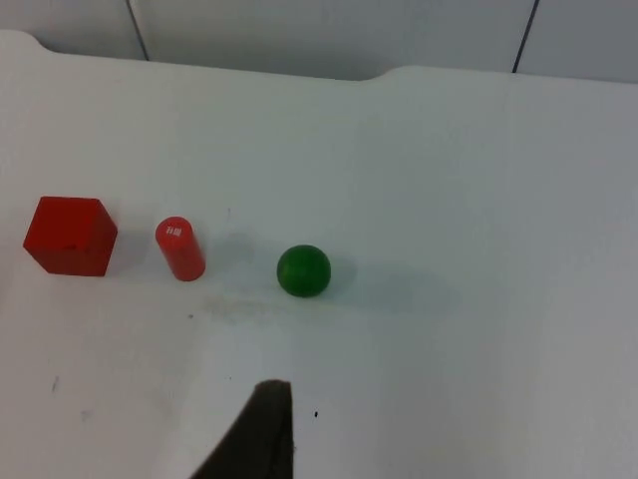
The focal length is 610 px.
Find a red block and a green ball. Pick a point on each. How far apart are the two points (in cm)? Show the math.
Red block: at (72, 234), depth ≈ 48.7 cm
Green ball: at (304, 264), depth ≈ 48.3 cm
Offset across the image ≈ 18.7 cm
Depth offset = 48.7 − 48.3 = 0.4 cm
Straight-line distance = √(offset across the image² + depth offset²) = √(18.7² + 0.4²) = 18.7 cm
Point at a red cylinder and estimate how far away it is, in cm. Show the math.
Position in the image: (175, 239)
Edges: (164, 257), (196, 241)
Size in pixels = √((196 − 164)² + (257 − 241)²) = 36 px
Actual size ≈ 2.8 cm
Depth = focal length × actual size / size in pixels = 610 × 2.8 / 36 = 47.4 cm
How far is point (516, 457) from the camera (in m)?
0.44
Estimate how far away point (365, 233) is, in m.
0.54
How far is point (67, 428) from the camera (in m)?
0.46
